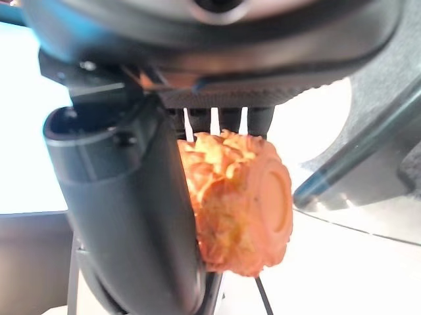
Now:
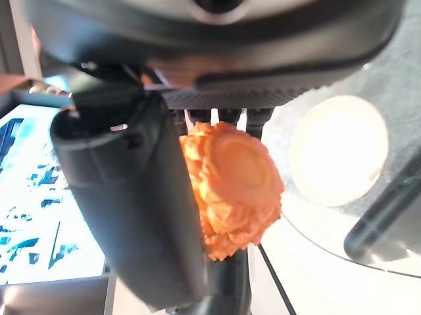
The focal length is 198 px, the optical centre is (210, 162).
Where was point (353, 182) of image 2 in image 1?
[315, 141]
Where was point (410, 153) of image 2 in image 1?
[370, 119]
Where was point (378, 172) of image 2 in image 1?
[338, 135]
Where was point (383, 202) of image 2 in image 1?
[336, 161]
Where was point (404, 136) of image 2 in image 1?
[370, 101]
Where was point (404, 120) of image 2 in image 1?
[374, 85]
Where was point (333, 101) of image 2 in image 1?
hidden
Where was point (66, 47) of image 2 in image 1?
on the gripper
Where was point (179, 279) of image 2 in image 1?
on the gripper
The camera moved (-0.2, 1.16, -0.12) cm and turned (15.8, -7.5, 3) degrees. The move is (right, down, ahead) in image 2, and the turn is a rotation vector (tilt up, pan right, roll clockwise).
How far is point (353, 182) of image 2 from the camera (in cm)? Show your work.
Match in image 1: (315, 141)
Lens distortion: small
Without the rotation = (315, 141) rotated by (-15.8, 7.5, -3) degrees = (352, 190)
Shift in y = 190 - 182 = 8 px, too small to triangulate
Depth ≈ 29.0 cm
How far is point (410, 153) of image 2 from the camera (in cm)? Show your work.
Match in image 1: (370, 119)
Lens distortion: small
Without the rotation = (370, 119) rotated by (-15.8, 7.5, -3) degrees = (411, 163)
Shift in y = 163 - 153 = 10 px
Pixels from centre = 163 - 162 = 1 px
Depth = (focal length · move down - pixels from centre · move ahead) / shift = (198 · 1.16 - 1 · (-0.12)) / 10 = (229.68 - (-0.12)) / 10 = 229.8 / 10 = 23.0 cm
